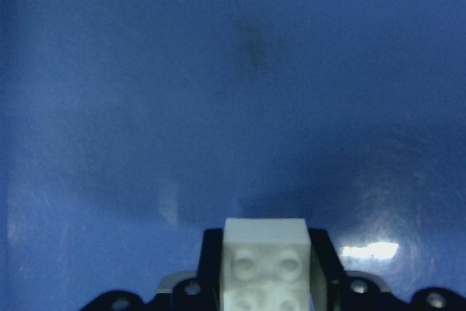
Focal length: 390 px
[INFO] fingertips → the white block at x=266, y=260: 1.5 cm
